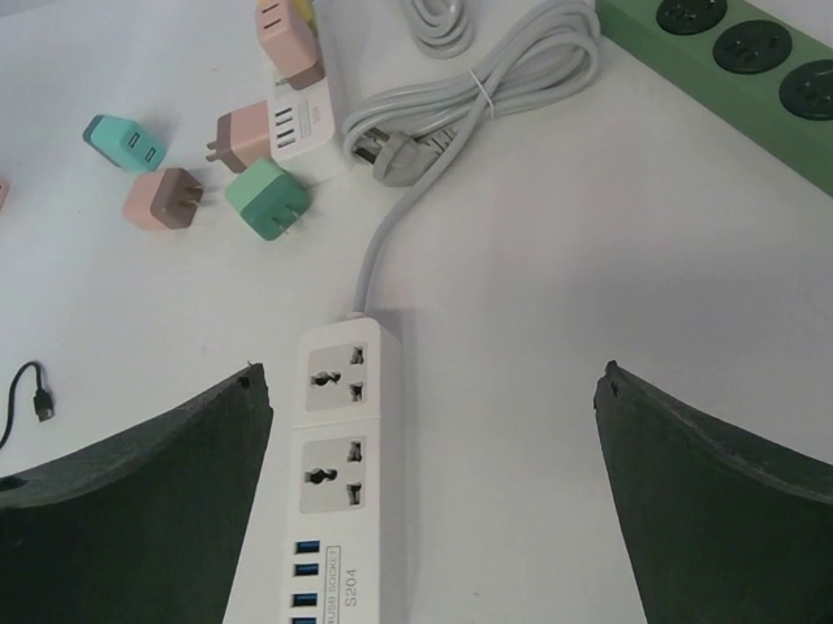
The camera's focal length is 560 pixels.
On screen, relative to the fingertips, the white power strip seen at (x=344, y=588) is lower.
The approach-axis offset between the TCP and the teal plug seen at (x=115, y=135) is 11.6 in.
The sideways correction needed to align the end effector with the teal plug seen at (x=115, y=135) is 9.8 in to the left.
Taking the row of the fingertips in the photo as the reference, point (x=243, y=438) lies below it.
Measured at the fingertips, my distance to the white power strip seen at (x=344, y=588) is 5.7 in.
